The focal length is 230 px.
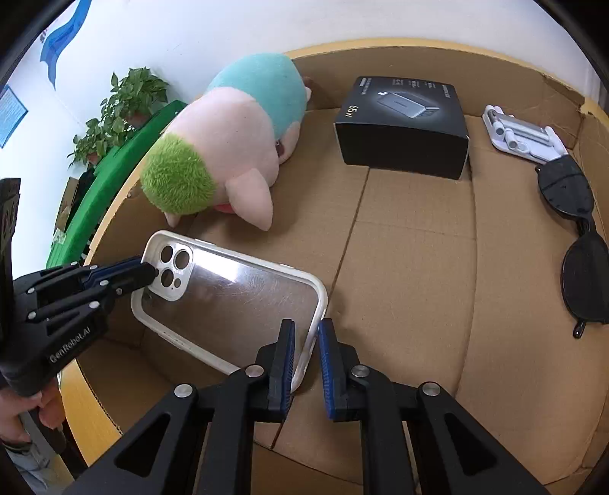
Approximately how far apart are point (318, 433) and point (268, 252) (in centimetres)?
12.6

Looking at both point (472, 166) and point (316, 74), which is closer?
point (472, 166)

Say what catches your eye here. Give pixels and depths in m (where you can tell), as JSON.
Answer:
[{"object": "black charger box", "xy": [403, 126], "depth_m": 0.125}, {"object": "white holder", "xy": [522, 138]}, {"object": "plush toy", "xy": [236, 149], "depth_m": 0.135}]

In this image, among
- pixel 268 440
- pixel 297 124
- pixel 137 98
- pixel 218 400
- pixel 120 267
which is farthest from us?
pixel 137 98

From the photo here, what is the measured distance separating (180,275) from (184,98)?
3.662ft

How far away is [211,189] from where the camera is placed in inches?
5.40

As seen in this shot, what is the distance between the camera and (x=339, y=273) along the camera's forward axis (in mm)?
146

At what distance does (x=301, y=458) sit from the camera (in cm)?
10.4

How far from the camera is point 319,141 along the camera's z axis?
20.7cm

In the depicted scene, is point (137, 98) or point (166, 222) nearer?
point (166, 222)

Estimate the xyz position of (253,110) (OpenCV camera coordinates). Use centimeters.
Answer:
(-3.5, -10.8, 13.7)

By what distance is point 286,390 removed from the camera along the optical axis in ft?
0.237

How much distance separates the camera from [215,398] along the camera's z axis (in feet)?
0.219

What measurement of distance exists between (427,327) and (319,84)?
0.851 ft

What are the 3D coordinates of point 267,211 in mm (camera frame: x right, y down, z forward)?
(-25, -36, 156)

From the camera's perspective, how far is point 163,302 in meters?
0.151

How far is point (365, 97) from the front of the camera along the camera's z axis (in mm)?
149
